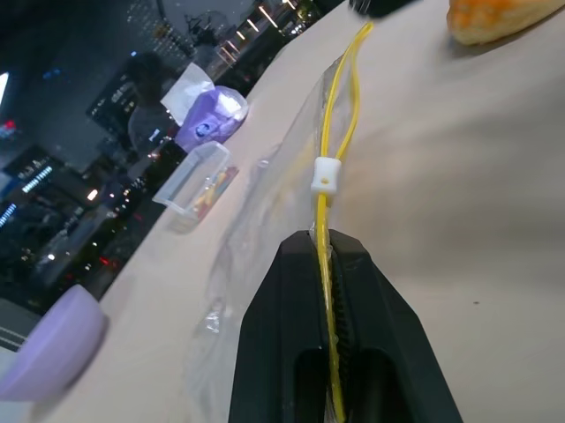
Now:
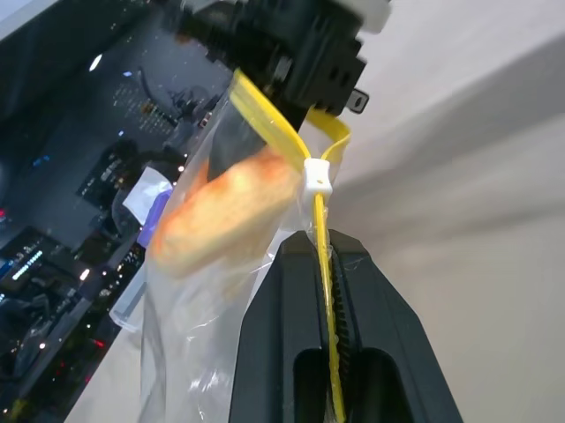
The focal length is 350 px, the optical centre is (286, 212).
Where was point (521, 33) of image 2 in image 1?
out of view
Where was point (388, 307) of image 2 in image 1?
on the gripper
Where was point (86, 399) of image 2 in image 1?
[121, 282]
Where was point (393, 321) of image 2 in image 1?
on the gripper
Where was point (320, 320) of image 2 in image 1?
on the gripper
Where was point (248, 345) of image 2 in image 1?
on the gripper
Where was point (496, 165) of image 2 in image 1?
out of view
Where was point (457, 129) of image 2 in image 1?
out of view
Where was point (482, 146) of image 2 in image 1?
out of view
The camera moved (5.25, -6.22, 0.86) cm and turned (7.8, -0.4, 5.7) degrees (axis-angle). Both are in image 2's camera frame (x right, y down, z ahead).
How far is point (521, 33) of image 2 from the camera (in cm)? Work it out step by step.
Same point in image 1: out of view, so can't triangulate
Depth by eye ≈ 20.2 cm
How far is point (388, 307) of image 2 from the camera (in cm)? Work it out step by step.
Same point in image 1: it moves with the camera, so can't triangulate
Depth by eye ≈ 6.6 cm
